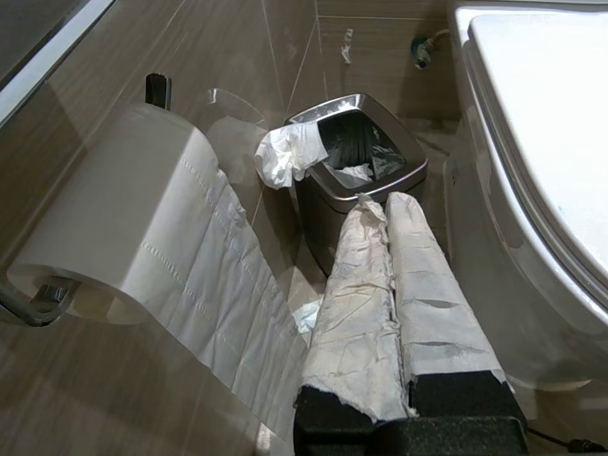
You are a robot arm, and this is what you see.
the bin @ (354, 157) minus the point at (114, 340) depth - 18.8 inches
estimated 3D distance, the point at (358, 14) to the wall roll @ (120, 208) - 35.5 inches
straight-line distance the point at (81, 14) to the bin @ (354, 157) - 27.8 inches
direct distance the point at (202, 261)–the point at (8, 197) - 4.2 inches
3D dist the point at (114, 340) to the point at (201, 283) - 5.3 inches
